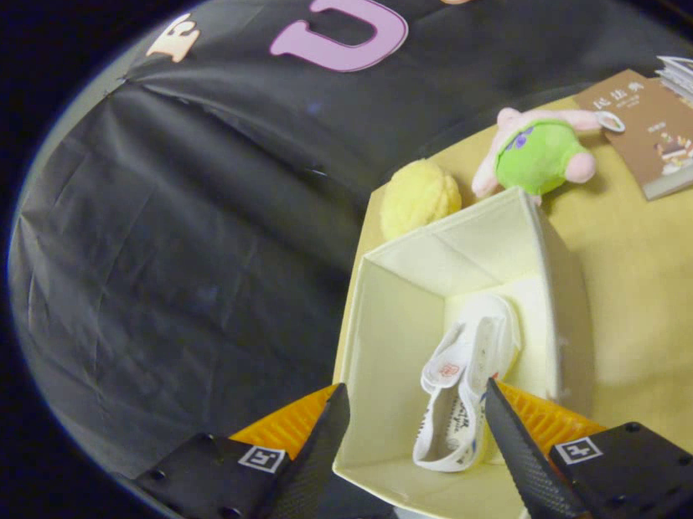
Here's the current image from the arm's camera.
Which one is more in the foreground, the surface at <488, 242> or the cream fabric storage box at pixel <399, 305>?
The surface at <488, 242> is nearer.
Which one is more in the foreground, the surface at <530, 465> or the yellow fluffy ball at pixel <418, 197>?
The surface at <530, 465> is nearer.
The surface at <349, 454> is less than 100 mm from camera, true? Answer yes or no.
No
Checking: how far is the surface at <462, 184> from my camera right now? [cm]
Close to 46.6 cm.
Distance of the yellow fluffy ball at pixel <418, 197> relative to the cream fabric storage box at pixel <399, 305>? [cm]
About 21.4 cm, straight-line.
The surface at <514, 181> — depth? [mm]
That's 284 mm.
